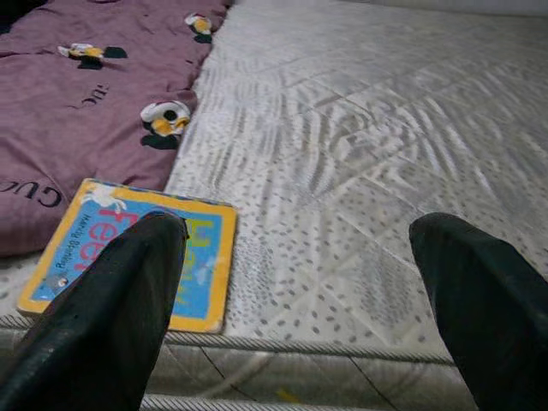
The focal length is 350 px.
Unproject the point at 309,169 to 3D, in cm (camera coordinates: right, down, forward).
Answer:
(5.4, -5.0, 52.8)

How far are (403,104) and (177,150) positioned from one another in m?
0.46

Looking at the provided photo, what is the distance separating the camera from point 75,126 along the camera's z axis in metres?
0.53

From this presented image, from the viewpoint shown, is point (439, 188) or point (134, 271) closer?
point (134, 271)

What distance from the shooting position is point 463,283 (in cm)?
7.7

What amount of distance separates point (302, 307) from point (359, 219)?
6.03 inches

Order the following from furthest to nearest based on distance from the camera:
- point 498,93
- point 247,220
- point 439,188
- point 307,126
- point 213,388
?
point 498,93, point 307,126, point 439,188, point 247,220, point 213,388

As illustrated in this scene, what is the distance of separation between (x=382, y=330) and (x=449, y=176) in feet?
1.00

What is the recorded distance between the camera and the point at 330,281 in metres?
0.39

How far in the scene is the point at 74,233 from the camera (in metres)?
0.37

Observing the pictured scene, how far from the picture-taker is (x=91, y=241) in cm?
36.7

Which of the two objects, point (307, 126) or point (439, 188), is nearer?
point (439, 188)

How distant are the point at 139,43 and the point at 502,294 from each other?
89.3 cm

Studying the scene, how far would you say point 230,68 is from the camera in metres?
0.77

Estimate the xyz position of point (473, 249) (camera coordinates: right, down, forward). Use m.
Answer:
(0.042, 0.010, 0.074)

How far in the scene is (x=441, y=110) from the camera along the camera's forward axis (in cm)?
70.6

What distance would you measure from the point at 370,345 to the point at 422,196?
252 mm

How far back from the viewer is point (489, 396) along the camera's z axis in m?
0.07

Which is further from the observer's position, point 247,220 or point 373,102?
point 373,102

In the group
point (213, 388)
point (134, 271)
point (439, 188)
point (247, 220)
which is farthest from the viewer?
point (439, 188)

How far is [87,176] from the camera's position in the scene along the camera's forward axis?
0.42m

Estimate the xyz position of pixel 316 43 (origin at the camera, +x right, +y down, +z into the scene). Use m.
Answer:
(0.114, -0.426, 0.927)

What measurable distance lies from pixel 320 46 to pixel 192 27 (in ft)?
1.07
